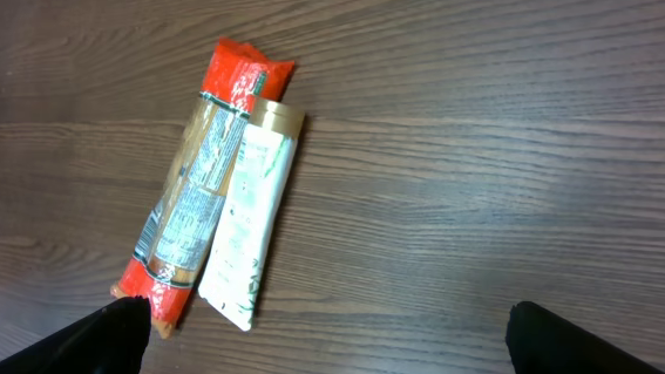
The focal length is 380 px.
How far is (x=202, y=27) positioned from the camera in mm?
427

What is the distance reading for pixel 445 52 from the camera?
322 millimetres

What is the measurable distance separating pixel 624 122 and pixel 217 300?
376mm

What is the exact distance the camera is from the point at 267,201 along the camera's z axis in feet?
1.108

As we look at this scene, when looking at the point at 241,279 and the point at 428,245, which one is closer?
the point at 428,245

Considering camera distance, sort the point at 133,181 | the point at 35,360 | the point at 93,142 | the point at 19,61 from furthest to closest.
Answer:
the point at 19,61
the point at 93,142
the point at 133,181
the point at 35,360

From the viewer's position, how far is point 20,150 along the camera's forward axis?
544 millimetres

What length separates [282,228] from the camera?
1.214 feet

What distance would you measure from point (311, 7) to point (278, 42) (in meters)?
0.048

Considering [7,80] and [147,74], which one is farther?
[7,80]

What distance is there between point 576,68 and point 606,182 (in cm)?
8.7

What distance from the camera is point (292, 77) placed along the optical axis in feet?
1.237

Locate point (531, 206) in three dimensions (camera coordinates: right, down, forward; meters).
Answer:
(0.151, 0.015, 0.289)

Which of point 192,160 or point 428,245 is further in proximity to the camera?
point 192,160

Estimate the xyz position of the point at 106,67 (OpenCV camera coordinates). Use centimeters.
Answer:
(-29.4, -15.6, 48.5)

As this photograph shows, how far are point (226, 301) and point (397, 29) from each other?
0.986 feet

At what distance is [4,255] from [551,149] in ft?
2.299

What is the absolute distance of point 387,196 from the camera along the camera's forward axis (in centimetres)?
33.2

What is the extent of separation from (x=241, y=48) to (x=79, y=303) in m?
0.377

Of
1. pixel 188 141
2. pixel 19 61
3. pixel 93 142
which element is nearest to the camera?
pixel 188 141

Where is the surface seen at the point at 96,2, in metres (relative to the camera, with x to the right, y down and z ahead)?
(-0.320, -0.250, 0.503)

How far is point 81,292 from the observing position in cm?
47.4

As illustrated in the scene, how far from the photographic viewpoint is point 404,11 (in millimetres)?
338
